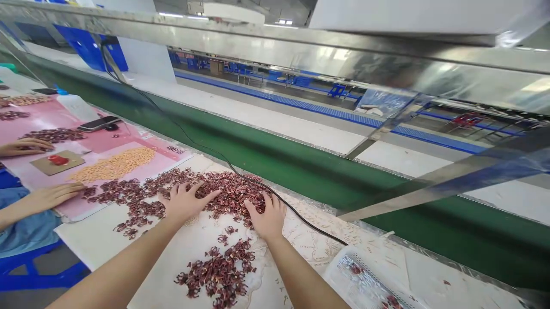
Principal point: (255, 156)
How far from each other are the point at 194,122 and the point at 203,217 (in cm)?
69.0

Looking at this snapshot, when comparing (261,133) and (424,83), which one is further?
(261,133)

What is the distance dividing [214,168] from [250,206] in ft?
0.86

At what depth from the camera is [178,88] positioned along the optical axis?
4.381 ft

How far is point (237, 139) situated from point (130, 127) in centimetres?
55.9

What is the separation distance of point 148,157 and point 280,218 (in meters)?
0.59

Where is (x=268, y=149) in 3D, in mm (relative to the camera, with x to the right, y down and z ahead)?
(66, -47, 710)

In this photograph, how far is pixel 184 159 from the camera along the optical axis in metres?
0.57

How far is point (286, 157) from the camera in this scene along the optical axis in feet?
2.25

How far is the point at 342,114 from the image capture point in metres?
3.78

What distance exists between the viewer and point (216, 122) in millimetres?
851

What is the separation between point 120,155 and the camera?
0.55 meters

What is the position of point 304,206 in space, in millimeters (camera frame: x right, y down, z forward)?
(168, 228, 465)

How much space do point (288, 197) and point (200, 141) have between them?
0.53m

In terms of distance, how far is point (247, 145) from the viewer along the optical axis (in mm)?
716

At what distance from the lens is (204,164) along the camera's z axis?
1.856 ft

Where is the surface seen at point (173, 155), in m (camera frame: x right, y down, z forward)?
(-0.356, -0.008, 0.589)

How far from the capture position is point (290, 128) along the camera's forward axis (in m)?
0.95

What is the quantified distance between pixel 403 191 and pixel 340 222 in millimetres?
228
